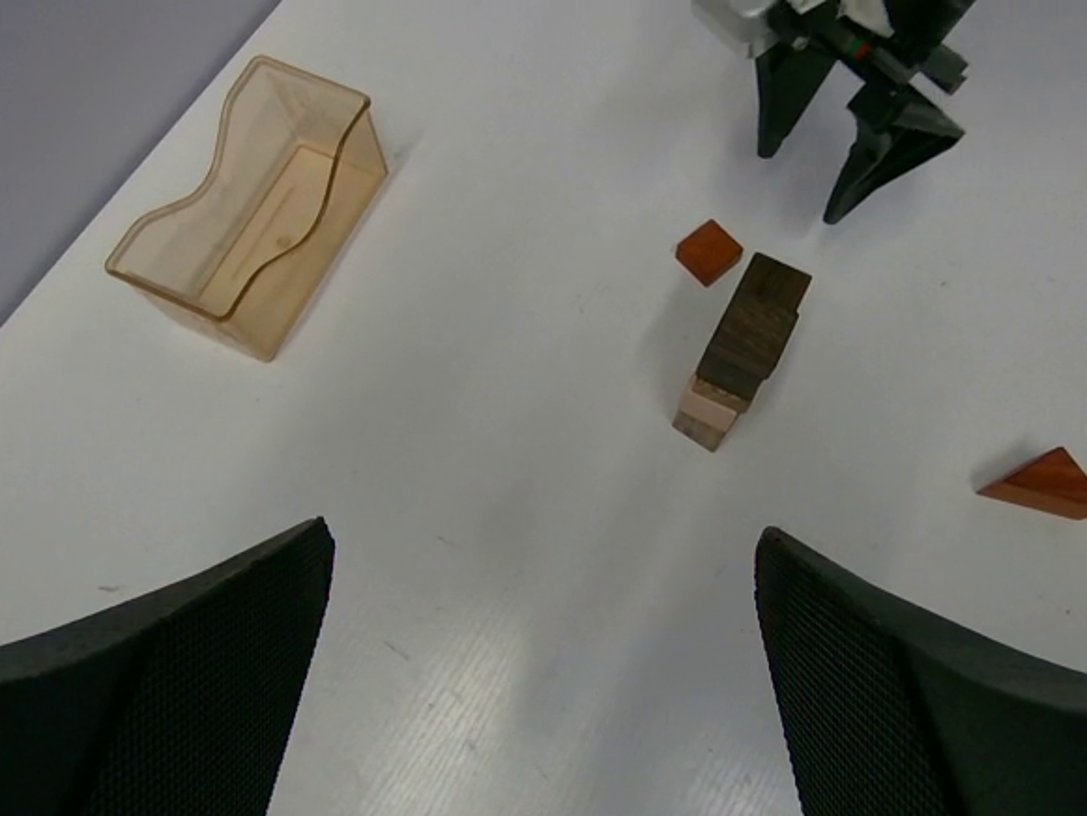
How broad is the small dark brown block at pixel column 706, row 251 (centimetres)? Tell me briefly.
Around 3.3 centimeters across.
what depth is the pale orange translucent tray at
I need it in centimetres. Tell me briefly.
That's 46.5 centimeters.
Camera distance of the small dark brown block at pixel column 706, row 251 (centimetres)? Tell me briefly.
It's roughly 45.2 centimeters from the lens.
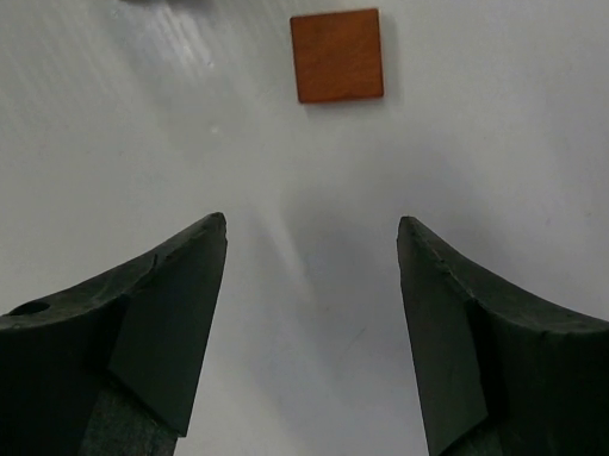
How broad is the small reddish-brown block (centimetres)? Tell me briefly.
Around 2.9 centimeters across.
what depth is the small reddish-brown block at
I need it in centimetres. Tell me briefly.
That's 15.7 centimeters.
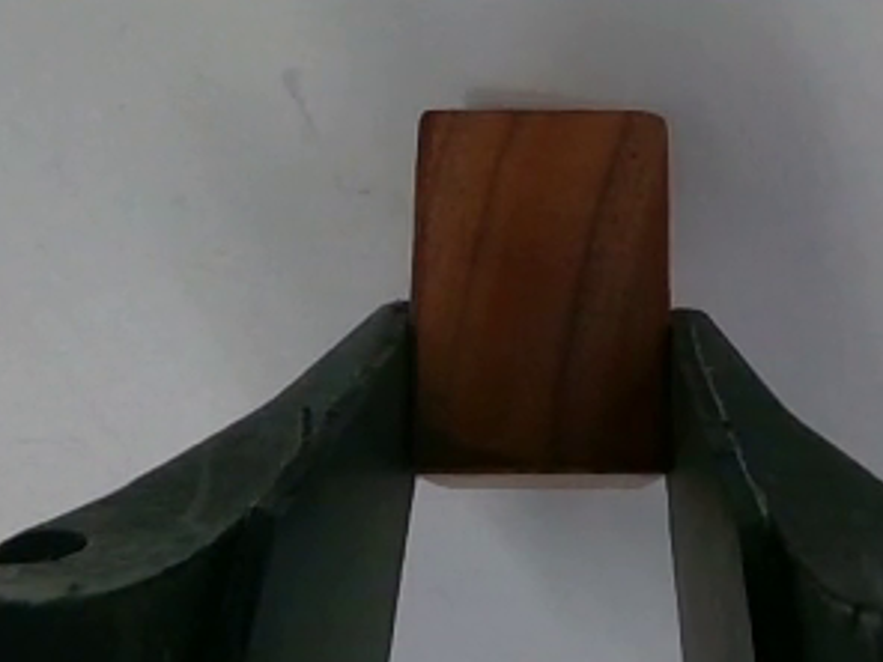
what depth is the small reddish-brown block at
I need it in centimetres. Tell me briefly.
That's 13.5 centimeters.
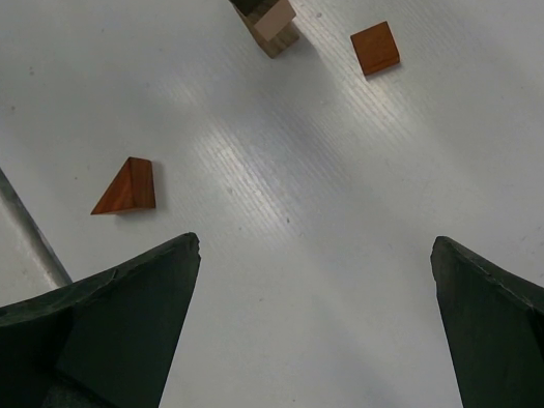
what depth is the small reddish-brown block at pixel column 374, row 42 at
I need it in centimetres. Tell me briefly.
That's 30.5 centimeters.
